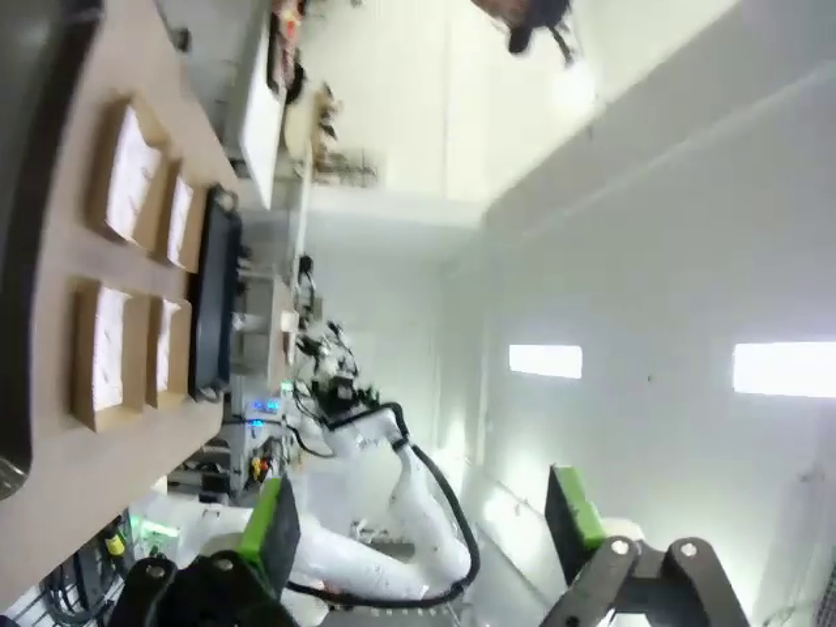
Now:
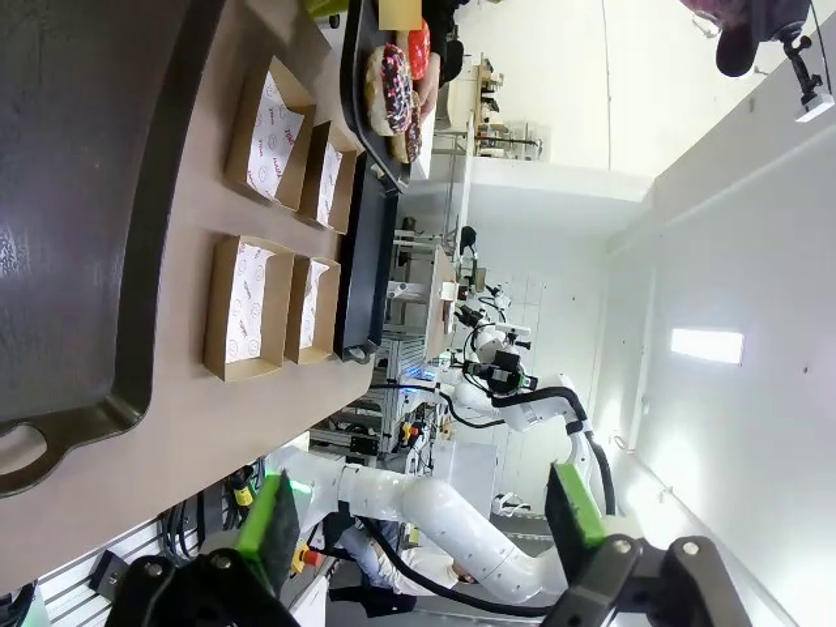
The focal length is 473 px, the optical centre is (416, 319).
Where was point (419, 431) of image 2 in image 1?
[268, 465]
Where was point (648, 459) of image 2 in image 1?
[498, 474]
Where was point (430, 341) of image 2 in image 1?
[273, 373]
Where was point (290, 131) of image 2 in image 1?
[146, 168]
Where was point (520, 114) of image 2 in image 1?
[357, 141]
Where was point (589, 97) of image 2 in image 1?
[428, 125]
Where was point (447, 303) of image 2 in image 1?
[287, 334]
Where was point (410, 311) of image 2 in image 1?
[249, 342]
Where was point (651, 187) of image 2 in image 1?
[487, 211]
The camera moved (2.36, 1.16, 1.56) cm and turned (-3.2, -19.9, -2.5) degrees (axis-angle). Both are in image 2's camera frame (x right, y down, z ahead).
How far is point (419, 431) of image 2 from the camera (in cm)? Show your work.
In image 1: (268, 465)
Lens distortion: too large to triangulate
Estimated depth ≈ 271.1 cm
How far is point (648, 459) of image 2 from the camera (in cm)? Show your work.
In image 1: (498, 474)
Lens distortion: too large to triangulate
Estimated depth ≈ 346.8 cm
